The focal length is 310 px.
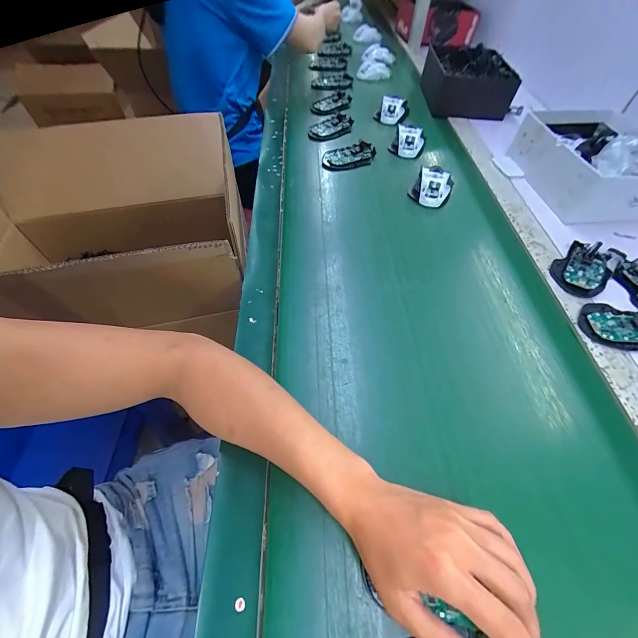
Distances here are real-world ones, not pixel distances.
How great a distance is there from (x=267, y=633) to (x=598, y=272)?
60.5 centimetres

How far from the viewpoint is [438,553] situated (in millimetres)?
201

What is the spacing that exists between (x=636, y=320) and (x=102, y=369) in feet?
2.061

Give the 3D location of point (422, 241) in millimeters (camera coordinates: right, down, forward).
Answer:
(171, -129, 509)

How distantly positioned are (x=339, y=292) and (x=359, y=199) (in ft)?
0.774

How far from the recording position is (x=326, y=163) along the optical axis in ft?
2.101

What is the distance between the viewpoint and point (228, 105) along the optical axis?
789mm

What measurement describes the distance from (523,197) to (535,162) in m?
0.085

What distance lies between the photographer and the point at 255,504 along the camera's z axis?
0.980ft

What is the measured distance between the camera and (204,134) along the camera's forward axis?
744mm

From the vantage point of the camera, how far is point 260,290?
0.440m

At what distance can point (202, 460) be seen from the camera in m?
0.464

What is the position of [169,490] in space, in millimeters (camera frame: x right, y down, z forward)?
(-213, 244, 439)

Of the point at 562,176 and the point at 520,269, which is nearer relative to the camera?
the point at 520,269

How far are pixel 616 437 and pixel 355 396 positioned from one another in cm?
28.6

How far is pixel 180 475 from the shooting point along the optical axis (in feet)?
1.486

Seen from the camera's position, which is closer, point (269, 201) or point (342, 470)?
point (342, 470)

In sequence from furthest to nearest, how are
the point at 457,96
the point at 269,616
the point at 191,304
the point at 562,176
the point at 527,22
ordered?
the point at 527,22
the point at 457,96
the point at 562,176
the point at 191,304
the point at 269,616

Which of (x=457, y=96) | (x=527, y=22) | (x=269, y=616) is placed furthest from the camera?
(x=527, y=22)

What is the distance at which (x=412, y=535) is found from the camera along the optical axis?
214 mm

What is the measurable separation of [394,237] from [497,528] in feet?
1.345

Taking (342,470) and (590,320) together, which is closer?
(342,470)

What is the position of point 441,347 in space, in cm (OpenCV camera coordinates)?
(16.6, 3.8, 41.6)
